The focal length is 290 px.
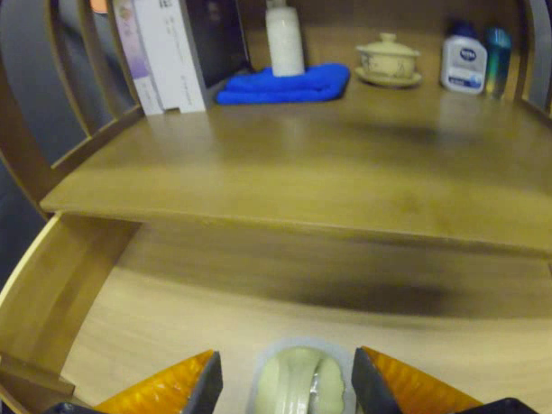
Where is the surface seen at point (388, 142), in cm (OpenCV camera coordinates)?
(8.4, -5.9, 20.6)

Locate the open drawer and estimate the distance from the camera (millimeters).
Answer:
(326,308), 217 millimeters

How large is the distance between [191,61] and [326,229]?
0.270 m

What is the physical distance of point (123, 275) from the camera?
0.278 meters

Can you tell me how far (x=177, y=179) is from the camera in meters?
0.196

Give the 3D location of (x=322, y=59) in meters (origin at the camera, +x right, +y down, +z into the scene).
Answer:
(0.066, -0.258, 0.382)

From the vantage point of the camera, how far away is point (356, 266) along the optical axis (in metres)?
0.246

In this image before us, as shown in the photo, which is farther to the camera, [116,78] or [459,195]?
[116,78]

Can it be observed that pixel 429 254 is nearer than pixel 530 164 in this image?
No

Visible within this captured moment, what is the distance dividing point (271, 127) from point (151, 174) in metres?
0.111

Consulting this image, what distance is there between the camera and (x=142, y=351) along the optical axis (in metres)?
0.202

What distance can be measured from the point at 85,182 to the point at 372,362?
0.274m

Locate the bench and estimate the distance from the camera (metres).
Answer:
(336, 173), 0.176 metres

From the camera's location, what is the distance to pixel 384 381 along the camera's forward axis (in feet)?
0.310

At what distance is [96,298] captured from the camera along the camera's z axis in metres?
0.256

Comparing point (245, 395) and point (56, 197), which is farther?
point (56, 197)

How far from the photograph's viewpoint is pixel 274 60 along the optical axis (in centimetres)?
36.0

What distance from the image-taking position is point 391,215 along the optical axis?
0.140m

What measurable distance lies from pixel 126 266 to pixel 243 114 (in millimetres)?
228
